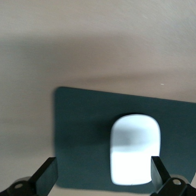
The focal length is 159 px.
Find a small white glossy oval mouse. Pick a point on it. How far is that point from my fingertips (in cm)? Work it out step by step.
Where the fingertips would meet: at (104, 159), depth: about 16.4 cm
Small white glossy oval mouse: at (134, 150), depth: about 19.3 cm
Forward = object depth - fingertip depth = 19.3 - 16.4 = 2.9 cm
Right of the fingertips: about 3.5 cm
Down from the fingertips: about -0.1 cm
Total distance = sqrt(forward^2 + right^2 + down^2) = sqrt(2.9^2 + 3.5^2 + (-0.1)^2) = 4.5 cm
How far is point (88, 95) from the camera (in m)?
0.184
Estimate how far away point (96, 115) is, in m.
0.195
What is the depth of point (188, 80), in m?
0.182
